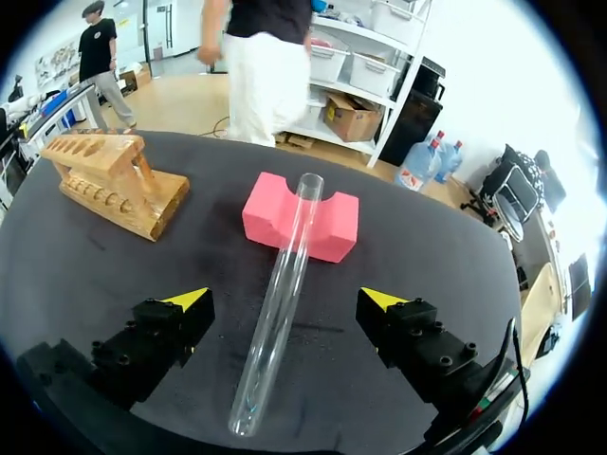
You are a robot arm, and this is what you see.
> Out of the surface at (167, 275) and the surface at (309, 372), which one is the farther away?
A: the surface at (167, 275)
B: the surface at (309, 372)
A
> What's the length of the vector from the surface at (130, 173) to the surface at (167, 275)?
A: 13.4 cm
B: 21.9 cm
C: 8.2 cm
D: 35.7 cm
C
> Give me the depth of the surface at (256, 293).
A: 30.8 cm
B: 45.9 cm
C: 20.7 cm
D: 13.9 cm
D
> farther from camera: the surface at (287, 216) or the surface at (203, 199)?
A: the surface at (203, 199)
B: the surface at (287, 216)
A
> From this vantage point, how far off is the surface at (337, 305)?
A: 14.1 cm
B: 27.2 cm
A
